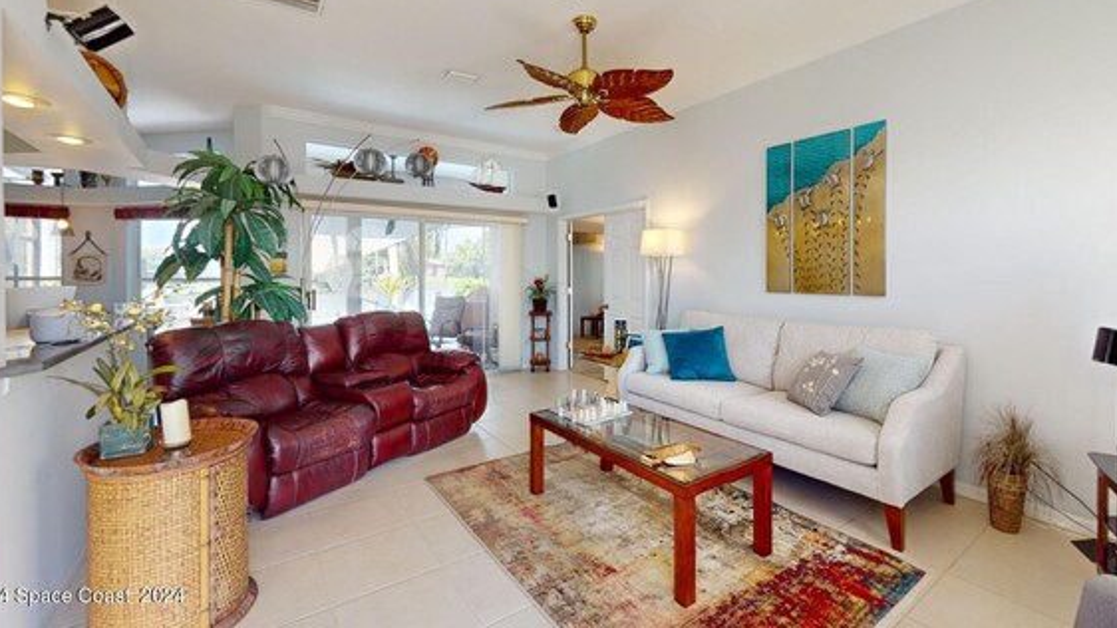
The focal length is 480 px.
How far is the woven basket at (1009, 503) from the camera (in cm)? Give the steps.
Endpoints: (1006, 472), (1006, 533)
Physical size: about 30.5 cm
Size in pixels = 533 - 472 = 61 px
Distance from the camera = focal length * physical size / size in pixels = 480 * 30.5 / 61 = 240.0 cm
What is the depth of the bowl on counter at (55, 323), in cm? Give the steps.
Endpoints: (28, 325), (81, 325)
Physical size: about 21.8 cm
Size in pixels = 81 - 28 = 53 px
Distance from the camera = focal length * physical size / size in pixels = 480 * 21.8 / 53 = 197.4 cm
